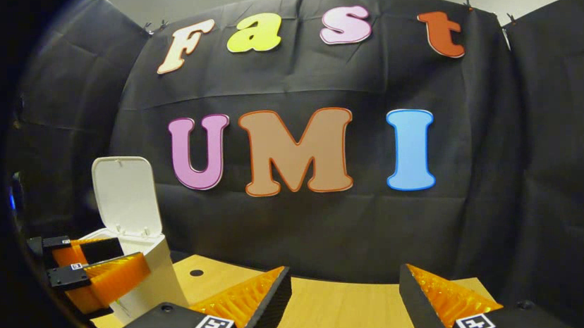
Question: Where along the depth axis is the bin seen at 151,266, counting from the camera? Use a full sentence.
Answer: The distance from the camera to the bin seen at 151,266 is 33.1 cm.

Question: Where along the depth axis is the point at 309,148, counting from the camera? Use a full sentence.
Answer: The distance from the camera to the point at 309,148 is 71.2 cm.

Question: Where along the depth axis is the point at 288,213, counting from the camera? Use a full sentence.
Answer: The distance from the camera to the point at 288,213 is 73.7 cm.

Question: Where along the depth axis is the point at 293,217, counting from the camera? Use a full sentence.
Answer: The distance from the camera to the point at 293,217 is 73.4 cm.

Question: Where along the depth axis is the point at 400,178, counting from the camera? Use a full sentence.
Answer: The distance from the camera to the point at 400,178 is 64.1 cm.

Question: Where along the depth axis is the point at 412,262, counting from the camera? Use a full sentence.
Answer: The distance from the camera to the point at 412,262 is 62.0 cm.

